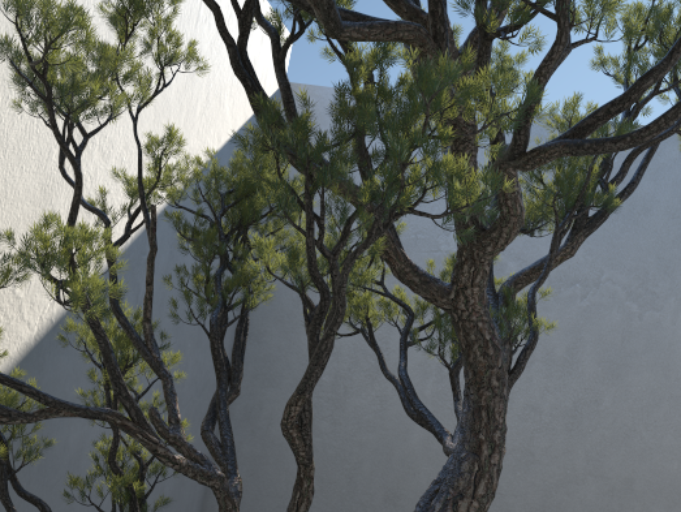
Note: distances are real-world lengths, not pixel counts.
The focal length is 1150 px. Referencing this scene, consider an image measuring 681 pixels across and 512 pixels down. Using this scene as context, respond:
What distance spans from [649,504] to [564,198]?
2858mm

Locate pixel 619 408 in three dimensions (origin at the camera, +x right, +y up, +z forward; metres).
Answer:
(1.40, -0.76, 5.70)

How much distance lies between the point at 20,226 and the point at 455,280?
1.70 meters

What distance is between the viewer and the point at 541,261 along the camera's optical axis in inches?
132

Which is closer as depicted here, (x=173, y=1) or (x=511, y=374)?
(x=511, y=374)

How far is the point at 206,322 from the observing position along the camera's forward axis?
19.0 feet

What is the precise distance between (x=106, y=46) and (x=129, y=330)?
0.75 meters

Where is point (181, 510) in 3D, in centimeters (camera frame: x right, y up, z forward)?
(-81, -129, 580)

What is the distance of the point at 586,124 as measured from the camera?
7.86ft

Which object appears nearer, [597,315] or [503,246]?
[503,246]

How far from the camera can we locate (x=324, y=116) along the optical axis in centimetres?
636

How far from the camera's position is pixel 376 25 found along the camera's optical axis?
2598 millimetres

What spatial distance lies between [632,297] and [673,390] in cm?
51

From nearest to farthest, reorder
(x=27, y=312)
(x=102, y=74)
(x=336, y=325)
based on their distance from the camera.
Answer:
1. (x=336, y=325)
2. (x=102, y=74)
3. (x=27, y=312)

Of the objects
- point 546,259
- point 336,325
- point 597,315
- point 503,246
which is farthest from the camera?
point 597,315

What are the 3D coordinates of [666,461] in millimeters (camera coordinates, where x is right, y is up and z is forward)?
(1618, -1018, 5597)

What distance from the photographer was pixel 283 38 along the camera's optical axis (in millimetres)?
3188

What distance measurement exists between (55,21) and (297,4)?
566 mm

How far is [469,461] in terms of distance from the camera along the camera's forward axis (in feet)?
9.61

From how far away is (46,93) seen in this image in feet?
9.21

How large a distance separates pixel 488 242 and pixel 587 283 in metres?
3.08

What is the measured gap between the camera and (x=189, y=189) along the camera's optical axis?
17.6ft

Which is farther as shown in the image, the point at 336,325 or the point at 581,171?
the point at 581,171
